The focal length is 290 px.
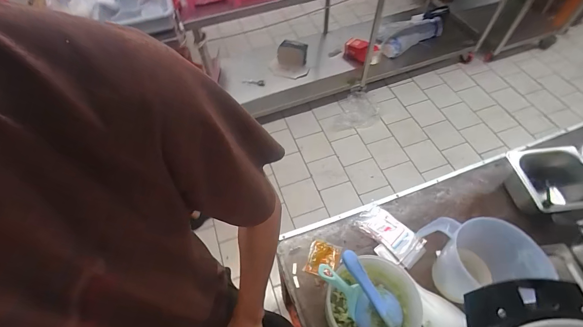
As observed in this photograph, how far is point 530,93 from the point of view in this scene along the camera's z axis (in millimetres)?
1938

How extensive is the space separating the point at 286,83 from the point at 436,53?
108.9 centimetres

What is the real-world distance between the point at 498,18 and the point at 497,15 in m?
0.02

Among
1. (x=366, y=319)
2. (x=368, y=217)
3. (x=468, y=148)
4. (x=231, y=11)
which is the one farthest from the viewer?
(x=468, y=148)

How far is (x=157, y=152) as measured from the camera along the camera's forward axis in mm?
197

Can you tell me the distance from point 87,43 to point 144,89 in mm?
37

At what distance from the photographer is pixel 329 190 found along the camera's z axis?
169.3 centimetres

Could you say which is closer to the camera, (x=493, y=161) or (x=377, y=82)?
(x=493, y=161)

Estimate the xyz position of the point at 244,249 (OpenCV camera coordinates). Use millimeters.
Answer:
(-81, 149, 501)

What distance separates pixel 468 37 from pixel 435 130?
769 millimetres

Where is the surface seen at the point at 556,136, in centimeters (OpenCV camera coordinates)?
(76.4, -7.9, 84.0)

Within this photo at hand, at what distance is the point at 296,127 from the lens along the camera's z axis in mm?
1925

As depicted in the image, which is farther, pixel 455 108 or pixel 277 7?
pixel 455 108

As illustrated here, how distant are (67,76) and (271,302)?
1397 millimetres

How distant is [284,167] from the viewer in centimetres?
179.2

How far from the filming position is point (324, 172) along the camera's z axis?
1.74 meters

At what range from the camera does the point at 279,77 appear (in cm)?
194.7

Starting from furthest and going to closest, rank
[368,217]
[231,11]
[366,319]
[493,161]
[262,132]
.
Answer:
[231,11], [493,161], [368,217], [366,319], [262,132]

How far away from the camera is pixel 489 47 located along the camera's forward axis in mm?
2016

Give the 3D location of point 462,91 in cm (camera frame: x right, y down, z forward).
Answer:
(118.4, -49.6, 201.0)

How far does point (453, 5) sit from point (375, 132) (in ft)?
3.91

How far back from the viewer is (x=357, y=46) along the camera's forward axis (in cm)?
193.8
